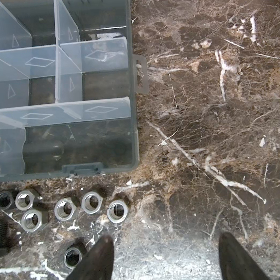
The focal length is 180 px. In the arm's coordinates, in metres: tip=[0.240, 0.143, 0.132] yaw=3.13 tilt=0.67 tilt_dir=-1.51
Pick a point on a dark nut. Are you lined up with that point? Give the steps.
Dark nut: pixel (73, 257)
Going straight down, the gripper lands at: (170, 208)
Offset right in the image ≈ -0.111 m
Offset up in the image ≈ -0.048 m
Image right, in the arm's axes = (cos(yaw), sin(yaw)) = (cos(3.13), sin(3.13)) = (-1.000, 0.012)
Image up, in the arm's axes = (-sin(yaw), cos(yaw)) = (-0.012, -1.000)
Move = offset right × image right + offset up × image up = -0.111 × (-1.000, 0.012) + (-0.048) × (-0.012, -1.000) = (0.112, 0.047) m
New position = tip + move = (0.240, 0.143) + (0.112, 0.047) = (0.352, 0.190) m
Length of the move = √(0.112² + 0.047²) = 0.121 m
Lined up (within 0.02 m)? 0.121 ≥ 0.02, so no
